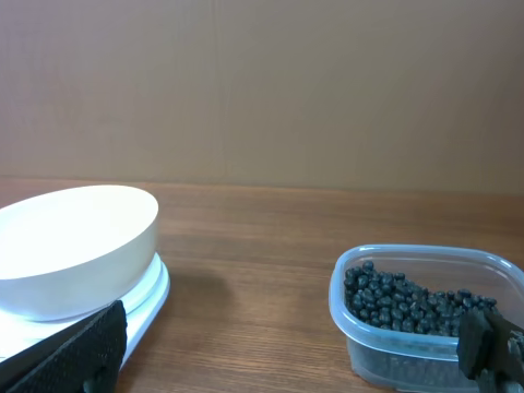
Which way is the white scale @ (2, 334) from the hand, and how far along each of the hand's axes in mm?
Answer: left by 260 mm, down by 167 mm, forward by 155 mm
You're trying to reach the white bowl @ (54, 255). Move left or right?
Answer: left
find the forward offset of the white bowl from the fingertips along the tool axis
Use mm.
Answer: 236 mm
